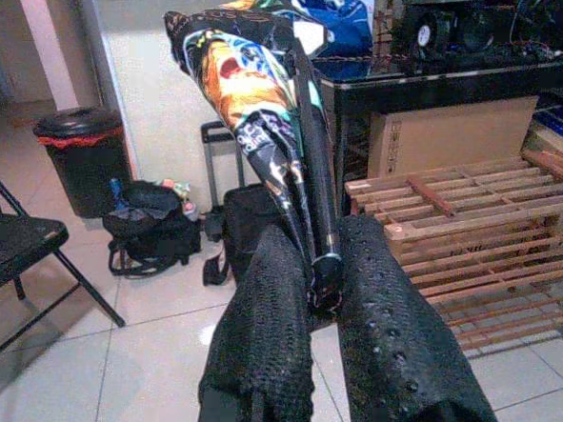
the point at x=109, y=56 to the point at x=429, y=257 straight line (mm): 1167
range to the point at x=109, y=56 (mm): 1263
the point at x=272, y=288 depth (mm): 70
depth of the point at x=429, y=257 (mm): 950
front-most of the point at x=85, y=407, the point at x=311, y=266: point at x=311, y=266
